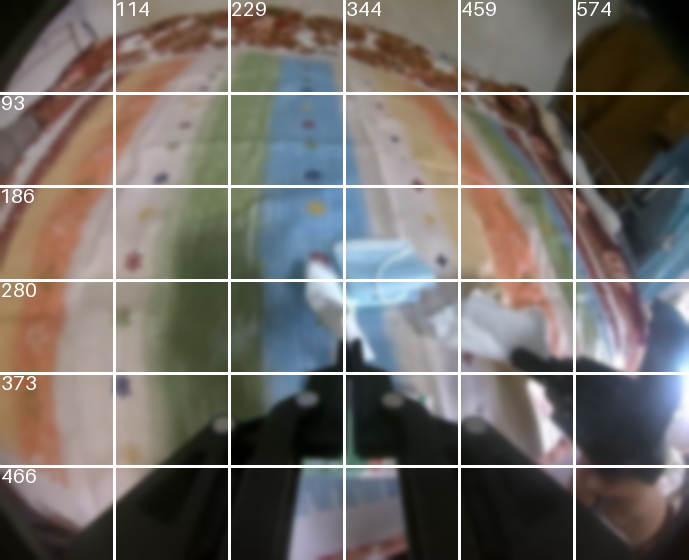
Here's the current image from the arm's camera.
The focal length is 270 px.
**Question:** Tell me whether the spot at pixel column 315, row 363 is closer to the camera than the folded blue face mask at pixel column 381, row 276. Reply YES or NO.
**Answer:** YES

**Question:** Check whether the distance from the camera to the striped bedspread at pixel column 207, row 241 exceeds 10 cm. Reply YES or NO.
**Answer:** YES

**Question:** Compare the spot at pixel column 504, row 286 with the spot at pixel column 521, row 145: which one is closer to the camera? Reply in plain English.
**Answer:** Between the spot at pixel column 504, row 286 and the spot at pixel column 521, row 145, the one that comes first in depth is the spot at pixel column 504, row 286.

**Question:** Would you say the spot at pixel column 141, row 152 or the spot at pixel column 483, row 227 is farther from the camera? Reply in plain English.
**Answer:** Given the spot at pixel column 141, row 152 and the spot at pixel column 483, row 227, the farther one from the lens is the spot at pixel column 483, row 227.

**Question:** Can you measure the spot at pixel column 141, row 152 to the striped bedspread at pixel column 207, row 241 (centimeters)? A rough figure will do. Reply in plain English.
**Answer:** The striped bedspread at pixel column 207, row 241 lies at a distance from the spot at pixel column 141, row 152 of about 20 cm.

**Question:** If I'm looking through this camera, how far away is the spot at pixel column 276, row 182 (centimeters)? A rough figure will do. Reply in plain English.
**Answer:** The distance from the camera to the spot at pixel column 276, row 182 comes out to 28 cm.

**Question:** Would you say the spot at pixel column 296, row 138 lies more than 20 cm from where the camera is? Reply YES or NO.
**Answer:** YES

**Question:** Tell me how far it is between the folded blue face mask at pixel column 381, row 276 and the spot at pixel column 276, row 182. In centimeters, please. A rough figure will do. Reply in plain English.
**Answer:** The real-world distance between the folded blue face mask at pixel column 381, row 276 and the spot at pixel column 276, row 182 is approximately 16 cm.

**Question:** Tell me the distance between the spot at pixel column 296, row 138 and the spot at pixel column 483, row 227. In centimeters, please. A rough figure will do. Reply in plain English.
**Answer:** A string stretched from the spot at pixel column 296, row 138 to the spot at pixel column 483, row 227 would measure 30 cm.

